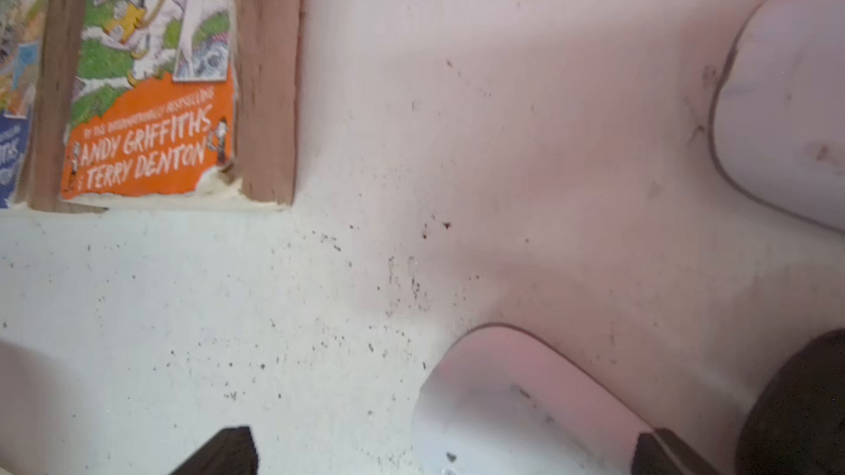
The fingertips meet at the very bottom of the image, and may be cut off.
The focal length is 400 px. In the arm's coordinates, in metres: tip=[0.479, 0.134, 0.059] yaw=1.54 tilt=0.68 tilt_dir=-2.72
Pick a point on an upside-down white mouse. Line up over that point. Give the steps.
Upside-down white mouse: pixel (523, 455)
Where the gripper would land: (480, 422)
Error right in the picture: about 0.012 m
Error up in the picture: about -0.007 m
Picture right, in the arm's axes = (cos(yaw), sin(yaw)) = (cos(1.54), sin(1.54)) = (0.031, 1.000)
Picture up, in the arm's axes = (-sin(yaw), cos(yaw)) = (-1.000, 0.031)
Move = error right * picture right + error up * picture up = 0.012 * (0.031, 1.000) + (-0.007) * (-1.000, 0.031) = (0.007, 0.012) m
New position = tip + move = (0.479, 0.134) + (0.007, 0.012) = (0.486, 0.146) m
Length of the move = sqrt(0.007^2 + 0.012^2) = 0.014 m
Lined up before the move (within 0.02 m)? 0.014 < 0.02, so yes
